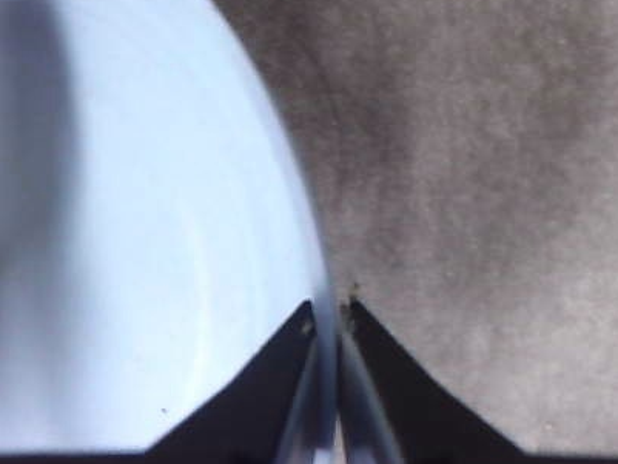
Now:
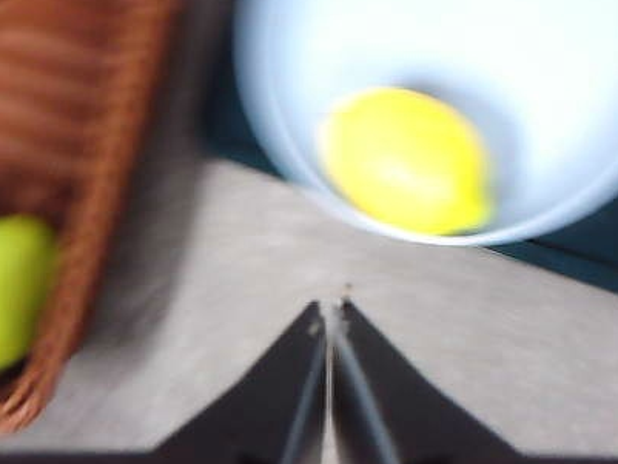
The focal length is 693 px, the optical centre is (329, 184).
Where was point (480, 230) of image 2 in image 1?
out of view
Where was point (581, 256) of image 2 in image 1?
out of view
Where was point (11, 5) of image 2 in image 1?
out of view
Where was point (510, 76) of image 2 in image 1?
out of view
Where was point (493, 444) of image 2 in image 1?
on the gripper
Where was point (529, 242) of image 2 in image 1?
out of view
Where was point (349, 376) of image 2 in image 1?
on the gripper
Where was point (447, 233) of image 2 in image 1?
out of view
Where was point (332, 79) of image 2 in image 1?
out of view
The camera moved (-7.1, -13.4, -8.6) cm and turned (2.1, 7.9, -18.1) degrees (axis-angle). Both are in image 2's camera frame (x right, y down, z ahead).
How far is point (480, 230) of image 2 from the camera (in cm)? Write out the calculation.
Match in image 1: out of view, so can't triangulate
Estimated depth ≈ 29.2 cm
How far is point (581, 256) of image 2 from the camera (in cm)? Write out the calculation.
Match in image 1: out of view, so can't triangulate
Estimated depth ≈ 29.7 cm
